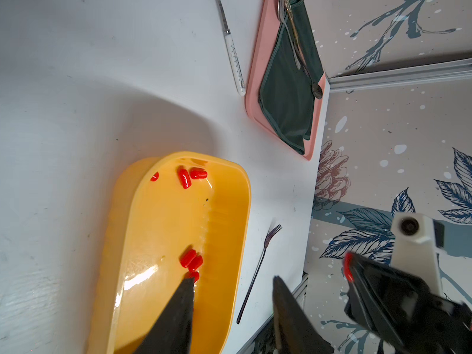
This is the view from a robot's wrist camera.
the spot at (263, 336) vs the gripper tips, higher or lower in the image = Lower
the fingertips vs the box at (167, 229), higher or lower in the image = Lower
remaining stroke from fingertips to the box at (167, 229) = 127 millimeters
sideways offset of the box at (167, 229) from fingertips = Left by 81 millimeters
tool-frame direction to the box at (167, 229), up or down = Down
